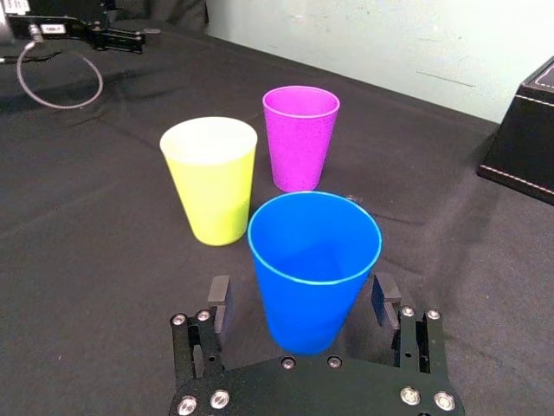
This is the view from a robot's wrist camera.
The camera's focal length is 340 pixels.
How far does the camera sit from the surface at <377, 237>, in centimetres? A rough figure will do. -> Somewhere near 16 cm.
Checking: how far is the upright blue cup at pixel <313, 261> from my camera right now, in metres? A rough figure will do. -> Estimated at 0.21 m.
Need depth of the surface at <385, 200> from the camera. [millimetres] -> It's about 316 mm away.
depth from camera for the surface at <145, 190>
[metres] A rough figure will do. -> 0.32 m.
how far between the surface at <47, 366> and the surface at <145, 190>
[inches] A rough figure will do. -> I'd say 7 in.
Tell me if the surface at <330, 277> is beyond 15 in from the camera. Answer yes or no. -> No
